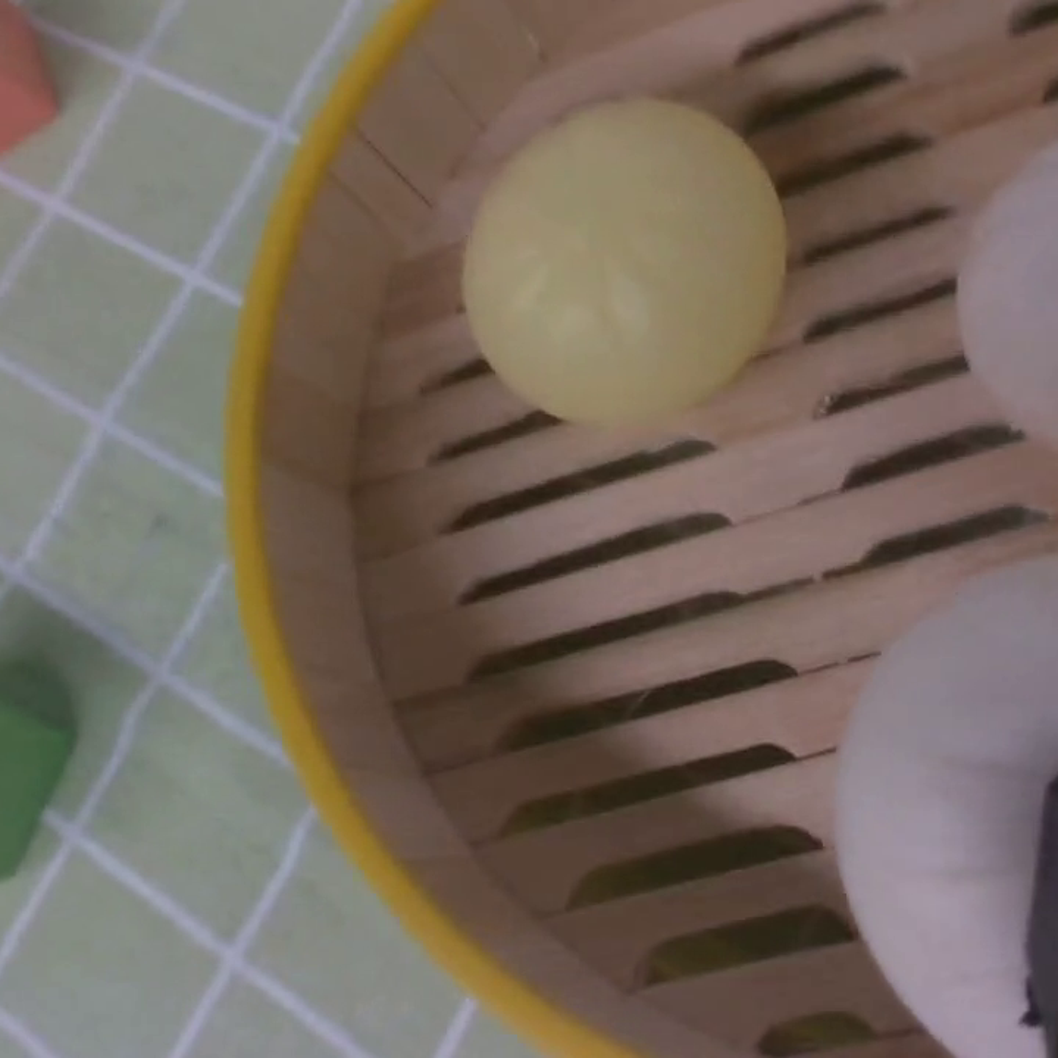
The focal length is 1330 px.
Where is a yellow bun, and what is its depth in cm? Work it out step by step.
Position in the image: (625, 256)
Edges: (481, 352), (769, 179)
Span in pixels = sqrt((769 - 481)^2 + (352 - 179)^2) = 336 px
True span ≈ 5.5 cm
Distance = focal length * true span / span in pixels = 1330 * 5.5 / 336 = 21.8 cm
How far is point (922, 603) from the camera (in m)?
0.22
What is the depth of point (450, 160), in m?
0.26
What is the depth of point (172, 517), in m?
0.32
